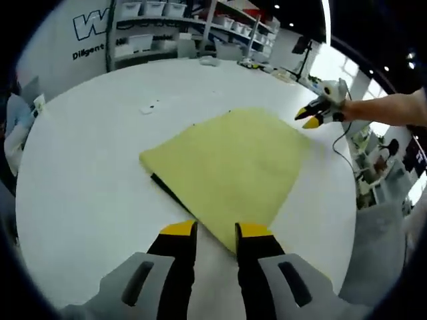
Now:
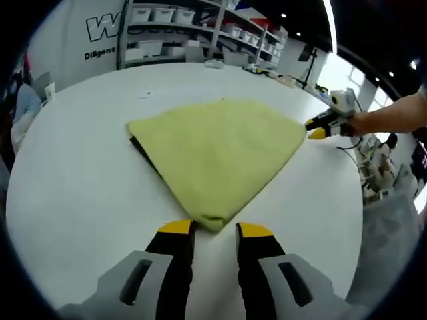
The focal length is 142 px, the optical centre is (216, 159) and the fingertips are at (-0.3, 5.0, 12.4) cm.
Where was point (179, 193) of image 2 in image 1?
[207, 223]
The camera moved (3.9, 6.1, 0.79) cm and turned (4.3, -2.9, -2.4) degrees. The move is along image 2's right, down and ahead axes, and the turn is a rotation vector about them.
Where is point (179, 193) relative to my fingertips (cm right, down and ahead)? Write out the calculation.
Same point in image 1: (207, 223)
Lens distortion: too large to triangulate
Estimated depth ~ 13.6 cm
Right of the camera ~ -3.7 cm
Down from the camera ~ 3.4 cm
From the fingertips = (right, down, depth) - fingertips = (-3.7, 3.4, 13.6) - (-0.3, 5.0, 12.4) = (-3.4, -1.6, 1.2) cm
Would the fingertips close on that exact spot? maybe
